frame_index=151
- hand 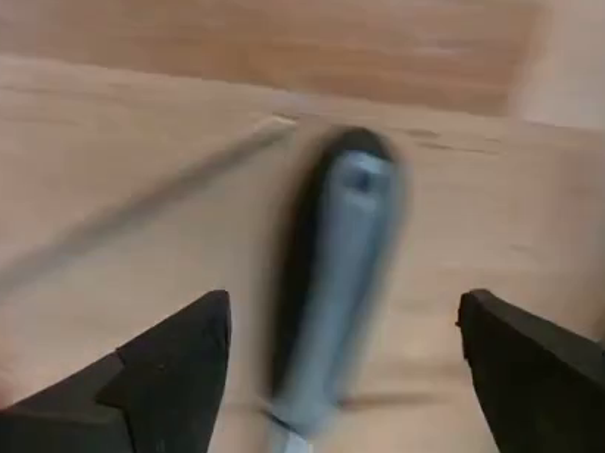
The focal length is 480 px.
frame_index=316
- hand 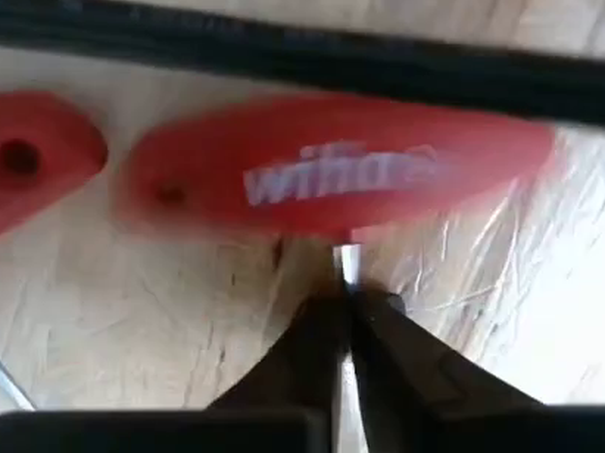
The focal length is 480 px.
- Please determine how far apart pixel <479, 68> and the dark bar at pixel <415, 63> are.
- Best guess: 1.0 centimetres.
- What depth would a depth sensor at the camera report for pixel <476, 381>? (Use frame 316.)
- Roughly 6.4 centimetres.
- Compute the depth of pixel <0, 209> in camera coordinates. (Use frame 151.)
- It's 10.7 centimetres away.
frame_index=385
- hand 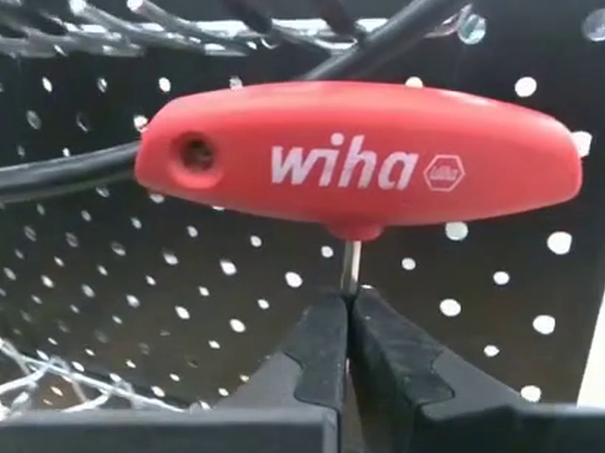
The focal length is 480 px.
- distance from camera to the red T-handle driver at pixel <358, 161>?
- Looks like 8.1 centimetres.
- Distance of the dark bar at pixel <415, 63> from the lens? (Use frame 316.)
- Maybe 6.8 centimetres.
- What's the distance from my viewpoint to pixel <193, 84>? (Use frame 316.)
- 6.6 centimetres, roughly.
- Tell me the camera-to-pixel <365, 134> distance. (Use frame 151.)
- Depth: 11.2 centimetres.
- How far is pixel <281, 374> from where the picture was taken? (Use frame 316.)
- Estimated at 6.6 centimetres.
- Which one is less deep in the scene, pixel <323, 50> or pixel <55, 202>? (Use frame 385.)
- It looks like pixel <323, 50> is nearer.
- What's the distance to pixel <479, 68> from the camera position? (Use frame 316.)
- Around 7.0 centimetres.
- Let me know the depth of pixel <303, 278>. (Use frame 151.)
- Maybe 12.4 centimetres.
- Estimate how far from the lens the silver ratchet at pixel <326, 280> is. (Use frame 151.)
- It's about 12.3 centimetres away.
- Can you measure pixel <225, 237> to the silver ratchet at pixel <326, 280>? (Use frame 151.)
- That's roughly 2.8 centimetres.
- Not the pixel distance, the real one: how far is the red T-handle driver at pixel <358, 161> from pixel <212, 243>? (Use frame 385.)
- Best guess: 13.5 centimetres.
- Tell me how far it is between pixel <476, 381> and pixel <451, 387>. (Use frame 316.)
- 0.4 centimetres or so.
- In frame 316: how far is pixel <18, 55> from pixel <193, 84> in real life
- The distance is about 2.2 centimetres.
